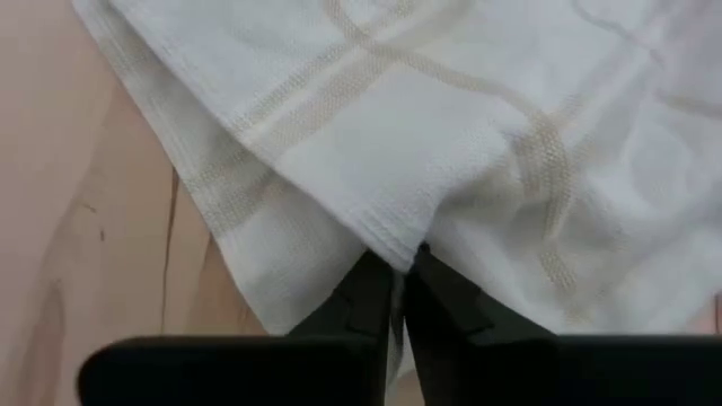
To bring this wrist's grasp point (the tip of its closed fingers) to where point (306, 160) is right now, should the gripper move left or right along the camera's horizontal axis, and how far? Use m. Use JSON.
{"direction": "left", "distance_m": 0.026}

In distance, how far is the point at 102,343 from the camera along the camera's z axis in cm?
10.9

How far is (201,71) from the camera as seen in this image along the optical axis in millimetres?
114

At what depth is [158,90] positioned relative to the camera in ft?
0.391

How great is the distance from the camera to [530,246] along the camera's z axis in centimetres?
11.6

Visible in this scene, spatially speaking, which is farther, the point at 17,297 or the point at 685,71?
the point at 685,71

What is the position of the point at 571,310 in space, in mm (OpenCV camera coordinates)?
(69, 35, 117)

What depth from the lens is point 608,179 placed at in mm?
118

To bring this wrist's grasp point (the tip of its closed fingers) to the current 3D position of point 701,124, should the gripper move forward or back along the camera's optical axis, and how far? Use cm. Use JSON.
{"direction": "forward", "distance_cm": 2.7}

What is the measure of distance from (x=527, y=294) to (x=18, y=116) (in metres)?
0.175

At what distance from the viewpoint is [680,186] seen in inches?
4.92

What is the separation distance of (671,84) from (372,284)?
148 mm

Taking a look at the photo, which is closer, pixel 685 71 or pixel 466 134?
pixel 466 134

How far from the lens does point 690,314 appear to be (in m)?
0.123

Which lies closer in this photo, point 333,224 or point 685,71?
point 333,224

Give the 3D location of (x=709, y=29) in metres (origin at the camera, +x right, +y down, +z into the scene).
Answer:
(0.147, -0.073, 0.152)

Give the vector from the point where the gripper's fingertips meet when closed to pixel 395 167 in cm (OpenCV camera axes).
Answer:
(0.0, -2.9, -0.6)

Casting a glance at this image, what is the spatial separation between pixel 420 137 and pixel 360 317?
6.1 centimetres

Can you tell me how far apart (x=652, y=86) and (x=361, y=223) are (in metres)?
0.128

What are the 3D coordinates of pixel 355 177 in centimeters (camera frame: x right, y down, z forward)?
(-0.1, -0.7, 10.3)

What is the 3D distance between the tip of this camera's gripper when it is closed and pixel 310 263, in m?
0.025

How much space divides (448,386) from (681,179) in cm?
12.0

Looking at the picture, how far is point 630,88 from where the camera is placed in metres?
0.131

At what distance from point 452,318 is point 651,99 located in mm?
131

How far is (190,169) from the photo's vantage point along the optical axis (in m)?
0.116
